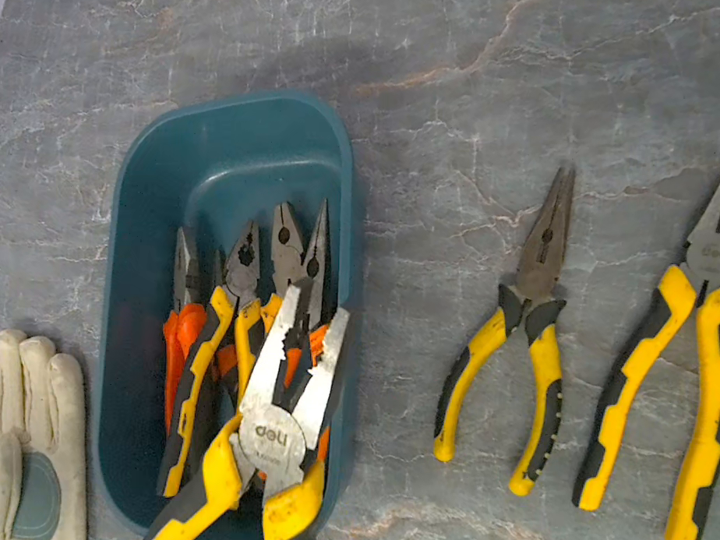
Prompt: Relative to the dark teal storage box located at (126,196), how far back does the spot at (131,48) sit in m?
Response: 0.11 m

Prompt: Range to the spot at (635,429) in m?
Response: 0.28 m

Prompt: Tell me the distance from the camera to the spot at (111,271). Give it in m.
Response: 0.32 m

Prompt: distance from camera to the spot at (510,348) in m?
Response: 0.31 m

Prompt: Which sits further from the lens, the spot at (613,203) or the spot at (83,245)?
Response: the spot at (83,245)

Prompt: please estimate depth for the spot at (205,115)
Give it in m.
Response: 0.33 m

